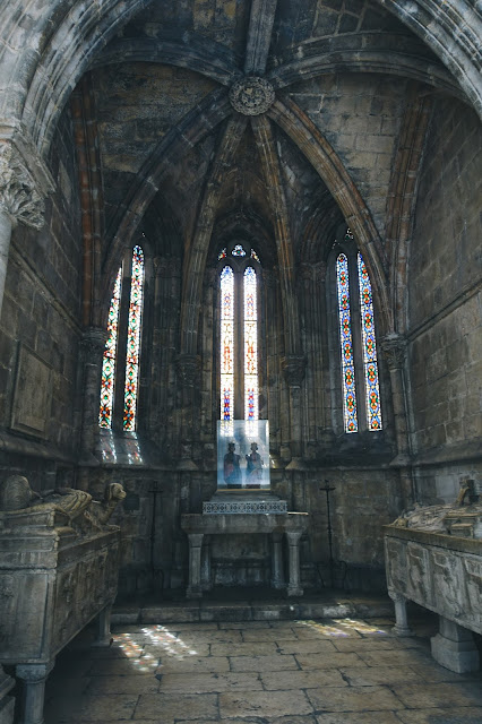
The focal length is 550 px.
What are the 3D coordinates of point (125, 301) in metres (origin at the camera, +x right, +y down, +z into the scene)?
(-2.45, -1.28, 11.51)

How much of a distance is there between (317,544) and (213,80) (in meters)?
8.78

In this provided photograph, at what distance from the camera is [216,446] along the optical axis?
11.4 metres

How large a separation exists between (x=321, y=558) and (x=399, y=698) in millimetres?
5882

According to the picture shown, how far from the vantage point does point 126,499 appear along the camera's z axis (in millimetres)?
9977

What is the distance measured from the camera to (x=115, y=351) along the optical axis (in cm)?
1117

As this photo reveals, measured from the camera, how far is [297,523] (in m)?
9.06

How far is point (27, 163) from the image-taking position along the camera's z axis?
17.0 feet

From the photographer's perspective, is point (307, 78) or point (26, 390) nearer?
point (26, 390)

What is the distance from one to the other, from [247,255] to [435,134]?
16.3 ft

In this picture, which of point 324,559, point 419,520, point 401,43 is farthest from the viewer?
point 324,559

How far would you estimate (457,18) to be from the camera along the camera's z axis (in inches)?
250

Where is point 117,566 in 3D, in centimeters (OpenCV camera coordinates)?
(-156, 258, 689)

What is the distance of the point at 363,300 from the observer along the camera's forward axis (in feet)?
38.9

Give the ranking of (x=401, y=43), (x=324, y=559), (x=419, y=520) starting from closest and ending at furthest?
1. (x=419, y=520)
2. (x=401, y=43)
3. (x=324, y=559)

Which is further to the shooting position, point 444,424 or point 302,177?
point 302,177

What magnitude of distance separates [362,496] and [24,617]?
7.75 metres

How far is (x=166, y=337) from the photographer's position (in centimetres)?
1173

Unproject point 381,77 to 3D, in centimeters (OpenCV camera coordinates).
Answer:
(245, -494, 948)

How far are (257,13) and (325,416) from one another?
7416 millimetres

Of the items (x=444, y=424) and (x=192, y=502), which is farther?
(x=192, y=502)

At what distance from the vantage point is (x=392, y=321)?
33.8 feet

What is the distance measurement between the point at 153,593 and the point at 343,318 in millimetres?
6768
